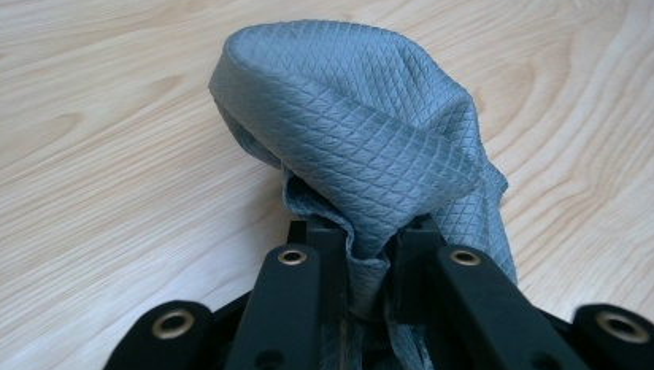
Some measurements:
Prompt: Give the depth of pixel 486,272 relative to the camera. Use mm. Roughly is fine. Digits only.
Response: 67

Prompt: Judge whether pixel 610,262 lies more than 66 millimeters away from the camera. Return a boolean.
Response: true

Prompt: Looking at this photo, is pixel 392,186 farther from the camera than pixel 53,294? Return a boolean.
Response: false

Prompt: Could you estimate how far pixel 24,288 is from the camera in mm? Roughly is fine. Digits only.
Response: 117

